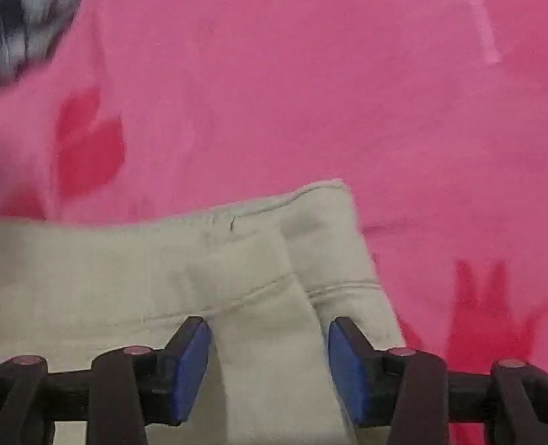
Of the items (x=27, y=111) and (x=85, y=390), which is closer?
(x=85, y=390)

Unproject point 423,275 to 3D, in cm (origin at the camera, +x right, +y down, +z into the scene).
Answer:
(6.5, 2.3, 20.9)

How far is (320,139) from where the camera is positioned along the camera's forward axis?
0.839 feet

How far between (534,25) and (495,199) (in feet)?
0.422

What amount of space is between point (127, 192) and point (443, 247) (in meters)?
0.164

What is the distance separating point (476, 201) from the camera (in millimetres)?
218

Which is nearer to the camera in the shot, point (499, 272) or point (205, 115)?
point (499, 272)

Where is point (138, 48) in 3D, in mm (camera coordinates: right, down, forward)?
(-90, -118, 312)

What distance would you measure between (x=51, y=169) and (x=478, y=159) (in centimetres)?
24.1

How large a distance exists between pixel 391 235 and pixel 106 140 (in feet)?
0.568

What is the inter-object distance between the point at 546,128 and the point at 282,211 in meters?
0.147

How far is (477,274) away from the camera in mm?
203

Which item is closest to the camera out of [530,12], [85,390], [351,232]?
[85,390]

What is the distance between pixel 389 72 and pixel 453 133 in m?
0.054

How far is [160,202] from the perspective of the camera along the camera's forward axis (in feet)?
0.850

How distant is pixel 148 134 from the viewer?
0.280m

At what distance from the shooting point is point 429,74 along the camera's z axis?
0.258 m

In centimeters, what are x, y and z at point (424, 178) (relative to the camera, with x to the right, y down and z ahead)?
(7.2, -2.1, 23.1)

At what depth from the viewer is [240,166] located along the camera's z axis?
0.852 ft

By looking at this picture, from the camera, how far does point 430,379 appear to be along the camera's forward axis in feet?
0.283

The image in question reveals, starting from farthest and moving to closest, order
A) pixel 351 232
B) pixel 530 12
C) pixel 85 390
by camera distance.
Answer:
pixel 530 12 → pixel 351 232 → pixel 85 390

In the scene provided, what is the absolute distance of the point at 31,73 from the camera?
32.2 centimetres

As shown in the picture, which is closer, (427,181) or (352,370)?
(352,370)
